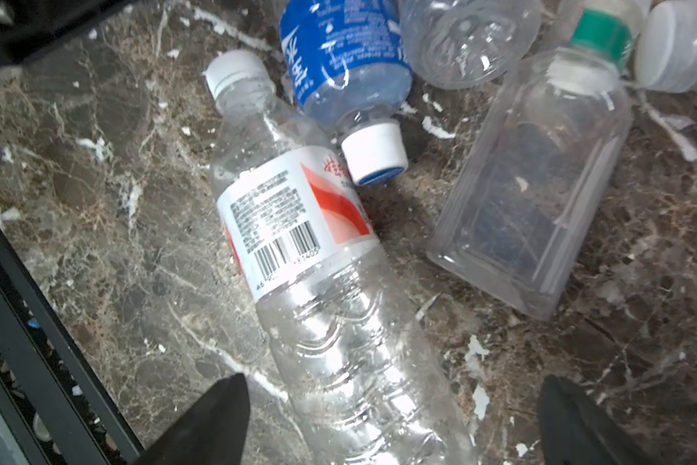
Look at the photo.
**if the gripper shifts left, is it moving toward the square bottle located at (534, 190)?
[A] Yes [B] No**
B

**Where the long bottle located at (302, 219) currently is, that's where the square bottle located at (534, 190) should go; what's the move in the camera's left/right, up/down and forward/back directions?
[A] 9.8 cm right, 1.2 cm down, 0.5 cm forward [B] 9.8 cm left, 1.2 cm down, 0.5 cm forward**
B

